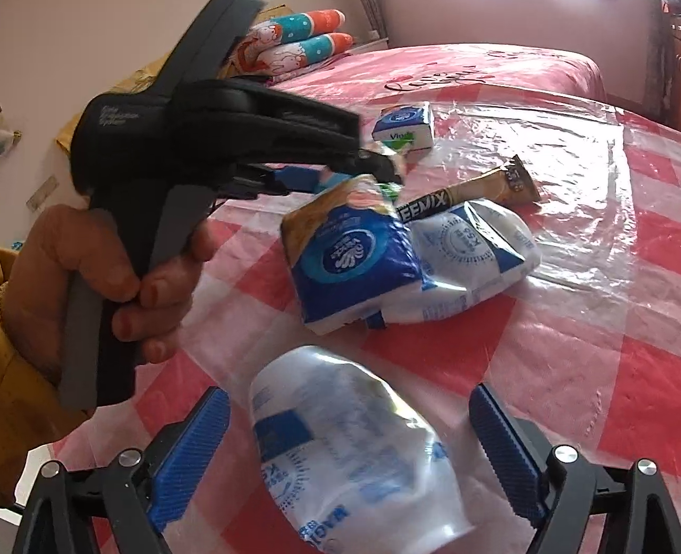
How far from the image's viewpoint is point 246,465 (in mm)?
124

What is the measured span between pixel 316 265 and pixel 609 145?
0.921 feet

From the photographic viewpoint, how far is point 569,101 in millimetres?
261

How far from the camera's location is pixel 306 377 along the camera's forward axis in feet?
0.372

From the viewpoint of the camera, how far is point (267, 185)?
215mm

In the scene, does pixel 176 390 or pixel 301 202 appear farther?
pixel 301 202

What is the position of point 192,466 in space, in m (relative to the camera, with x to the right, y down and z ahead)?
(-0.046, 0.057, 0.079)

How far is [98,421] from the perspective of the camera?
0.173 m

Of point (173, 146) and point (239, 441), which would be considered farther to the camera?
point (239, 441)

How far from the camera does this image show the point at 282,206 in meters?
0.277

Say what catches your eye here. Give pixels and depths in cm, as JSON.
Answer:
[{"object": "crumpled white wrapper", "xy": [350, 458], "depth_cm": 8.8}]

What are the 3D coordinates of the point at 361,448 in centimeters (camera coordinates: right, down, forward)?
(0.6, 5.3, 9.0)

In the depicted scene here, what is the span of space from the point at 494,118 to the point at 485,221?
0.675 feet

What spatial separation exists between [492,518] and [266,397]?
9.5cm

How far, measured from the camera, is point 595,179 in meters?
0.175

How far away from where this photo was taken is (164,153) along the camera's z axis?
0.355ft

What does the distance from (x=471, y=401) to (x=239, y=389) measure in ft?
0.374

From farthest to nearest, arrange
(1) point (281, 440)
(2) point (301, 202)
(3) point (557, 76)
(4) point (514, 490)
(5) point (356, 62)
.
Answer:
(5) point (356, 62) → (3) point (557, 76) → (2) point (301, 202) → (1) point (281, 440) → (4) point (514, 490)
